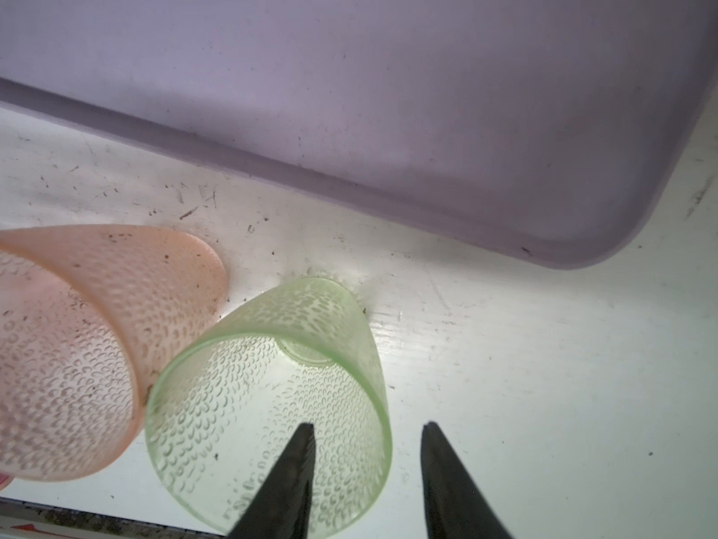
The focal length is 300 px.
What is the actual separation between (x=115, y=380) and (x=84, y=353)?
1.7cm

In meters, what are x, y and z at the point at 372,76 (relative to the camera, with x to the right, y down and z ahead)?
(0.006, -0.075, 0.124)

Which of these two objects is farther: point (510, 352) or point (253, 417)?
point (510, 352)

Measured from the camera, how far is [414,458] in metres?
0.19

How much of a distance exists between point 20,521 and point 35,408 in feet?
0.72

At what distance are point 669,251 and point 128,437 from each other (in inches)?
9.13

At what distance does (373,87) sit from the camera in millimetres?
125

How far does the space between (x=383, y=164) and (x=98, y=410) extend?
147mm

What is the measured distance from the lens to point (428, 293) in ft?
0.51

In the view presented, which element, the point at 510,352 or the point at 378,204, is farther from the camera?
the point at 510,352

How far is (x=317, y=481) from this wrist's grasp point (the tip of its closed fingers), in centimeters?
4.0

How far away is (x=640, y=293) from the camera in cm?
14.8

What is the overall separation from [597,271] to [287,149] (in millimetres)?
159

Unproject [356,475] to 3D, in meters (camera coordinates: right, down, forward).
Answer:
(-0.001, 0.068, 0.108)

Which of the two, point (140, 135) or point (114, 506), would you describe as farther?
point (114, 506)

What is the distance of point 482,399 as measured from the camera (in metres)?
0.17

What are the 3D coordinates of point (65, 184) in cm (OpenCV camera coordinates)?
(-14.1, -3.8, 14.9)

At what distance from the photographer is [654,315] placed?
0.496 ft

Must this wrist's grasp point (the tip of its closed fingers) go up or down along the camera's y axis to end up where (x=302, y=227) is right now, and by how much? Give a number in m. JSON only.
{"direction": "up", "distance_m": 0.068}

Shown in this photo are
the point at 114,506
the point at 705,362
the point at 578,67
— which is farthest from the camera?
the point at 114,506

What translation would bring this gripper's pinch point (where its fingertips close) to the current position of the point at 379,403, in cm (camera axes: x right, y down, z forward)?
(0.4, -1.4, -0.9)

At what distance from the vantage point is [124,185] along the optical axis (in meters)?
0.15

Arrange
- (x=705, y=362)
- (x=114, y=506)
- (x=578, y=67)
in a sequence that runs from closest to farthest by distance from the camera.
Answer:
(x=578, y=67), (x=705, y=362), (x=114, y=506)

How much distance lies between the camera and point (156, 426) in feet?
0.31

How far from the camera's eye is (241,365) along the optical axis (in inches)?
5.55

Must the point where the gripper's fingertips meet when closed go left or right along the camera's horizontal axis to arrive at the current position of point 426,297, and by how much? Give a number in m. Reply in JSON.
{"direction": "right", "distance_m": 0.033}
